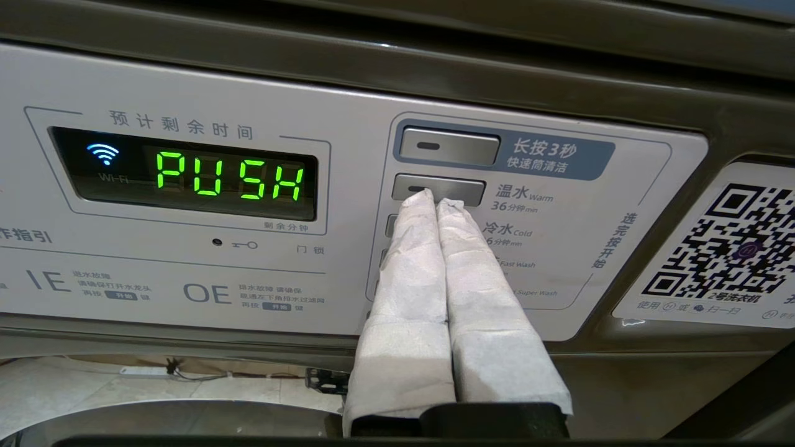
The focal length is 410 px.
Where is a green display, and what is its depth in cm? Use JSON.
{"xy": [230, 176], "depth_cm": 11.7}
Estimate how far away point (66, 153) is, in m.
0.11
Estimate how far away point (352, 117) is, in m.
0.11
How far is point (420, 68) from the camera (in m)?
0.10
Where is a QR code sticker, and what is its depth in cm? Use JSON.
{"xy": [733, 244], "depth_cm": 15.6}
